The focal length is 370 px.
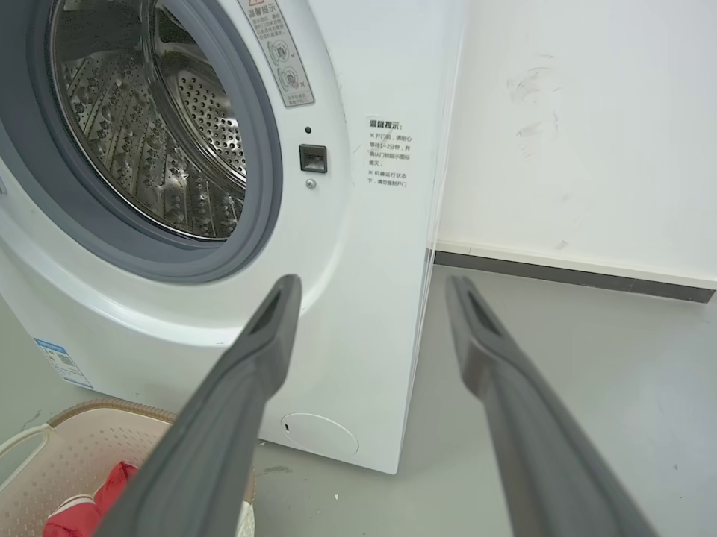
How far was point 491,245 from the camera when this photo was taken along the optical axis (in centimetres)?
94.6

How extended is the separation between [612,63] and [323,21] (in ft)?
2.334

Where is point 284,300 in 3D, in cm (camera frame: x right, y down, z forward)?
(-2.0, 0.8, 9.7)

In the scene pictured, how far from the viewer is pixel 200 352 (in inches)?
18.67

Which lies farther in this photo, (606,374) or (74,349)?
(606,374)

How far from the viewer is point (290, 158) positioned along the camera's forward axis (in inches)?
12.11

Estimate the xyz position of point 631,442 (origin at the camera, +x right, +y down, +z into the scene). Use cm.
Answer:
(46.4, 29.7, 60.0)

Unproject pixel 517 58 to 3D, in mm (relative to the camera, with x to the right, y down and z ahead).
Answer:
(314, -419, 708)

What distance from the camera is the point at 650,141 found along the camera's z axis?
71.7 cm

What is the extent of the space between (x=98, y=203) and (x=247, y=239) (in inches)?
10.27

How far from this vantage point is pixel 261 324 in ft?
0.299

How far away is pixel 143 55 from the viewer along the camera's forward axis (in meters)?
0.653

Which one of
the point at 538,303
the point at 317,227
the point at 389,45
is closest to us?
the point at 389,45

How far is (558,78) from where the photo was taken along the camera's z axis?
2.317 ft

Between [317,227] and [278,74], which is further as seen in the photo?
[317,227]

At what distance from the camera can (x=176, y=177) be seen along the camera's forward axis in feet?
2.333

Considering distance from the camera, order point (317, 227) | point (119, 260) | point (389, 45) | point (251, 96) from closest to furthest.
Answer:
1. point (389, 45)
2. point (251, 96)
3. point (317, 227)
4. point (119, 260)

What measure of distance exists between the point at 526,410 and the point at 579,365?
0.803 m

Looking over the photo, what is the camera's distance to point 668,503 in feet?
1.705

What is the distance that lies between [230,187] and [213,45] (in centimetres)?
53.0

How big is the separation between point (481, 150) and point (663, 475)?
0.693 meters

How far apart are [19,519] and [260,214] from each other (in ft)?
1.625

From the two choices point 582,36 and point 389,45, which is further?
point 582,36
